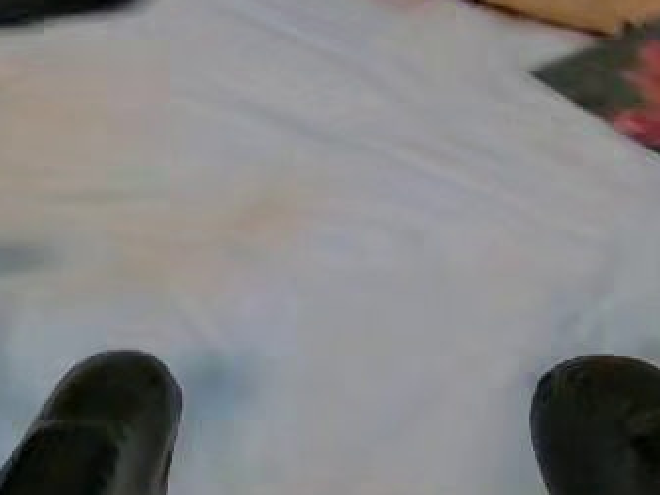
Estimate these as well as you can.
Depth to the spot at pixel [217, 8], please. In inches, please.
16.2 in

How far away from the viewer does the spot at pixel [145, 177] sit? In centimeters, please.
27.5 cm

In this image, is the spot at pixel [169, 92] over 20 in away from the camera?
No

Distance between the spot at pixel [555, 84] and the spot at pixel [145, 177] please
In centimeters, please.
18.6 cm

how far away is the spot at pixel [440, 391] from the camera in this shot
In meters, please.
0.212 m

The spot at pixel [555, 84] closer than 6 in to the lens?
No

